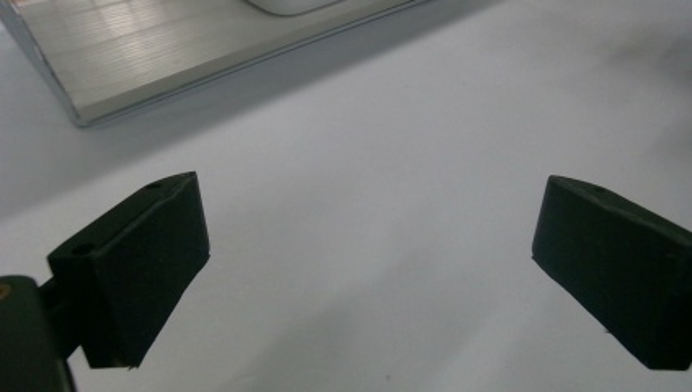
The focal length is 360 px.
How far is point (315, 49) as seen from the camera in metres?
0.278

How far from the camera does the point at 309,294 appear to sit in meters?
0.152

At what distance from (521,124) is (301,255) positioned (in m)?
0.170

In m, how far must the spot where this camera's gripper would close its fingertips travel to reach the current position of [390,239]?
0.064

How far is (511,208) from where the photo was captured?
0.188m

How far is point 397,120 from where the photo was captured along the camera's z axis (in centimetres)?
23.0

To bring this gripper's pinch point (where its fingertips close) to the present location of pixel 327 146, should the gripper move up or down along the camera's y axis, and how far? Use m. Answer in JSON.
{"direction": "up", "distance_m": 0.032}

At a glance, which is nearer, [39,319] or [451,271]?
[39,319]

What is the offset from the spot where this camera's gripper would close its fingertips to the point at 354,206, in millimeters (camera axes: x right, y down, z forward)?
(-5, 3, 72)

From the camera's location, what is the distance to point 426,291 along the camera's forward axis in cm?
15.6

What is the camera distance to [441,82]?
25.9 centimetres

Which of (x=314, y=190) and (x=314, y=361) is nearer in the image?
(x=314, y=361)

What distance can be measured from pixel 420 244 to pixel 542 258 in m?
0.080

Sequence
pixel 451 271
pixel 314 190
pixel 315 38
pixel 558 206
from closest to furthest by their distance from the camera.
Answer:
pixel 558 206 < pixel 451 271 < pixel 314 190 < pixel 315 38

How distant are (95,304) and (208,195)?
0.414 feet

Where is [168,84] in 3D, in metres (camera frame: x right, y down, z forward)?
(-0.113, -0.071, 0.224)

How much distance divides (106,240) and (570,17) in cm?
42.1

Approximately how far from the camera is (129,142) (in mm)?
204

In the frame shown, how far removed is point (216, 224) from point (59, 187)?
8.7 centimetres

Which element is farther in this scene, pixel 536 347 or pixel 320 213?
pixel 320 213

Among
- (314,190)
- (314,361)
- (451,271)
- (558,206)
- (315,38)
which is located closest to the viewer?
(558,206)

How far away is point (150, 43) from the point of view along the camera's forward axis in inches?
9.70

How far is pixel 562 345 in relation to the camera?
14.3 cm

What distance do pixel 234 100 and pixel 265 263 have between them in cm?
12.4

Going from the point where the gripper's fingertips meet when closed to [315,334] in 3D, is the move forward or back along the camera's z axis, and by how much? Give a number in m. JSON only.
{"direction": "forward", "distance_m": 0.030}

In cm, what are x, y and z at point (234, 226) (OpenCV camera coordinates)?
(-5.4, 1.4, 17.2)

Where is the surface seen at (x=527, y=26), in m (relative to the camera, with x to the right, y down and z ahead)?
(0.167, -0.155, 0.322)
